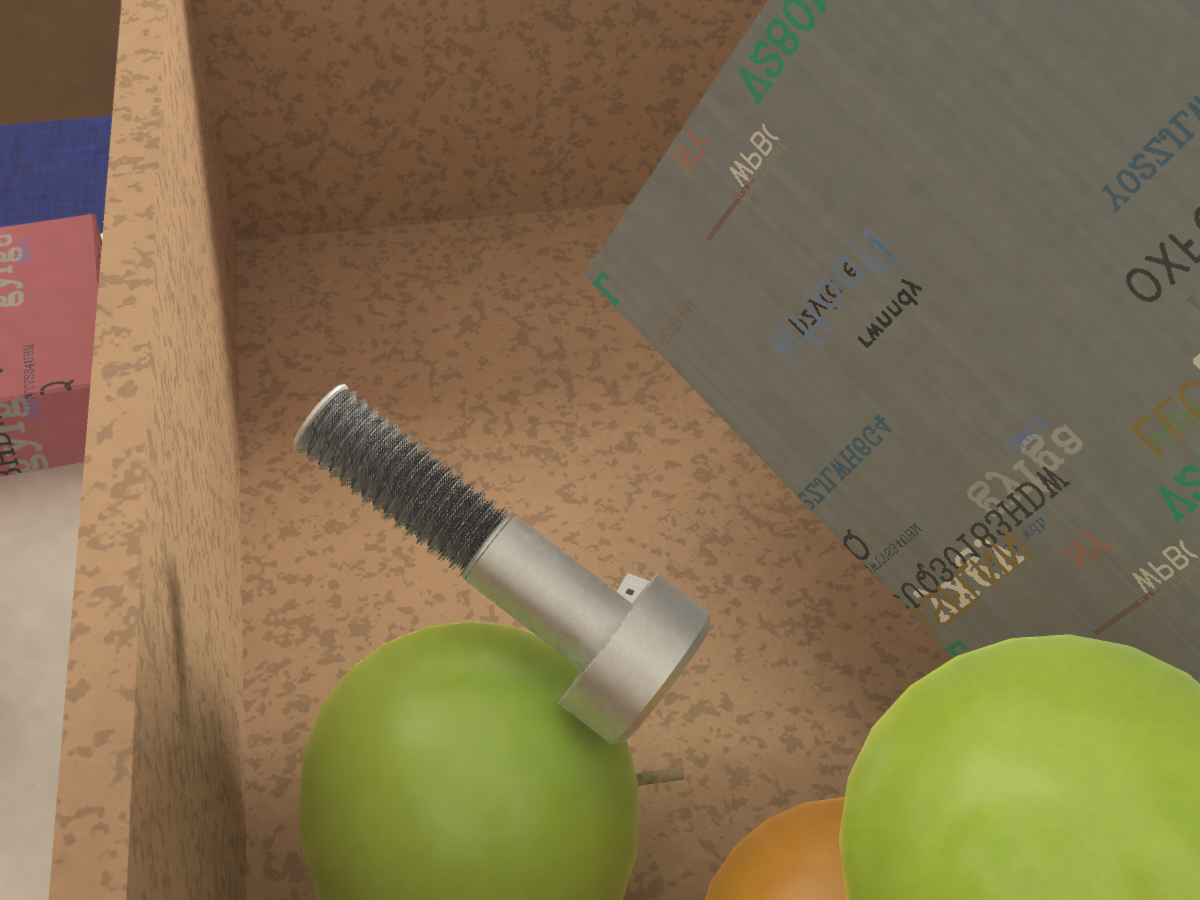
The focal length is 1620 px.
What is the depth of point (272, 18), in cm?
46.7
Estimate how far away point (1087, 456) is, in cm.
30.1
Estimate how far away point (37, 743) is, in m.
0.383
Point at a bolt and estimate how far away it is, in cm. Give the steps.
Position in the image: (516, 567)
Edge pixels: (312, 410), (671, 686)
Apparent span = sqrt((671 - 312)^2 + (686 - 410)^2) = 453 px
Physical span ≈ 8.3 cm
Depth = focal length * physical span / apparent span = 1620 * 8.3 / 453 = 29.7 cm
